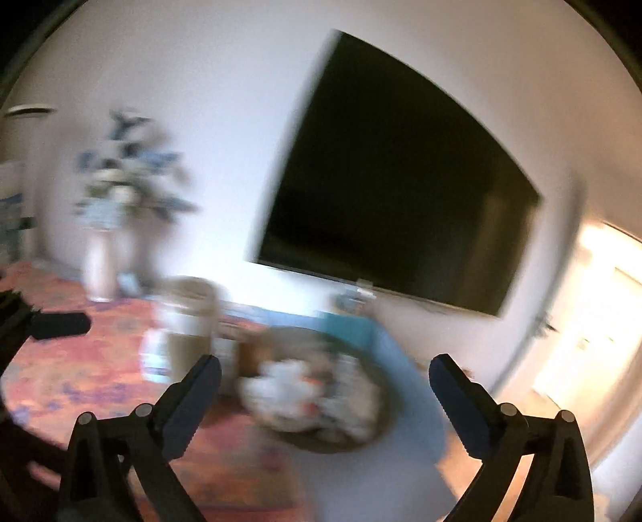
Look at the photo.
(1) Camera distance of the surface at (336, 415)?
[A] 634 mm
[B] 299 mm
Solution: [B]
(2) Give the 3D distance separating the surface at (432, 244) and the surface at (356, 389).
[A] 225 mm
[B] 411 mm
[C] 67 mm
[D] 123 mm
Solution: [B]
(3) From this vantage point, how far off is the surface at (356, 389)?
[A] 865 mm
[B] 341 mm
[C] 215 mm
[D] 544 mm
Solution: [B]
(4) How far is the surface at (221, 174) from where the picture was taken?
[A] 470 mm
[B] 256 mm
[C] 76 mm
[D] 139 mm
Solution: [A]
(5) Straight-line distance, the surface at (407, 479) to the surface at (336, 415)?
[A] 171 mm
[B] 296 mm
Solution: [A]
(6) Is the surface at (407, 479) or is the surface at (465, 270) the farther one from the camera?
[A] the surface at (407, 479)
[B] the surface at (465, 270)
Solution: [B]
